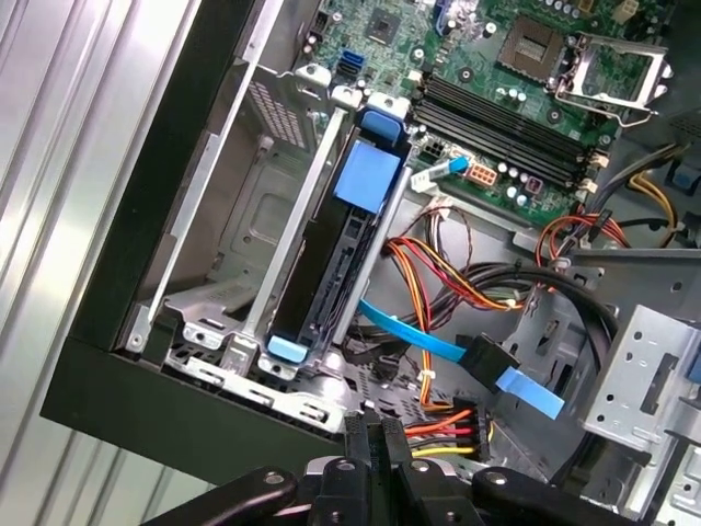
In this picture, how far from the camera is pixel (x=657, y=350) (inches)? That's 7.6 in.
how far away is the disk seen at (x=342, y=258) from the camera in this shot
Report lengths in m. Estimated at 0.196 m.
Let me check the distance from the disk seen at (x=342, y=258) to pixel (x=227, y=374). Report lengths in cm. That's roughly 7.0 cm.
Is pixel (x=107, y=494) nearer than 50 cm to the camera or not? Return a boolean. true
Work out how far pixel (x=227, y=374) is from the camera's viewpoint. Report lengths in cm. That's 18.1 cm.
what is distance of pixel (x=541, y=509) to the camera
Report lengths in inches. 3.5 in.
